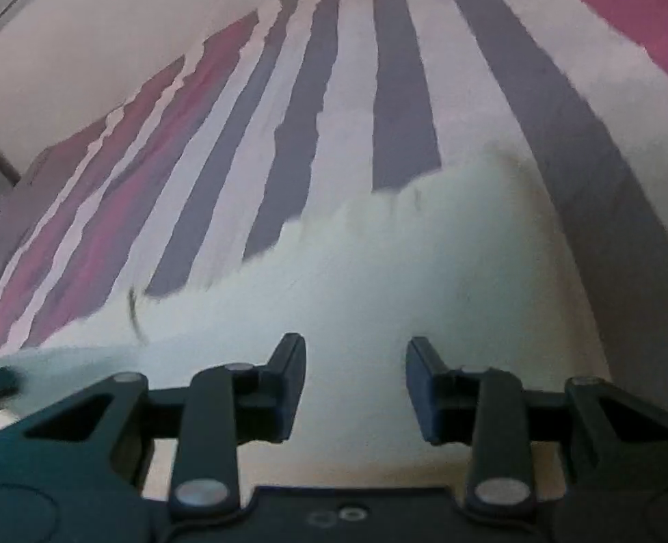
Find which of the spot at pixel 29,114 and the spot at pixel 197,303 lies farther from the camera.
The spot at pixel 29,114
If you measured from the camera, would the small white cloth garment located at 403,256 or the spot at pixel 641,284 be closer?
The spot at pixel 641,284
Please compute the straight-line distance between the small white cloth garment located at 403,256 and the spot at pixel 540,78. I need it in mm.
183 millimeters
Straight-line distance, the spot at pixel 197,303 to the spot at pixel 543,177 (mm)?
232 millimeters
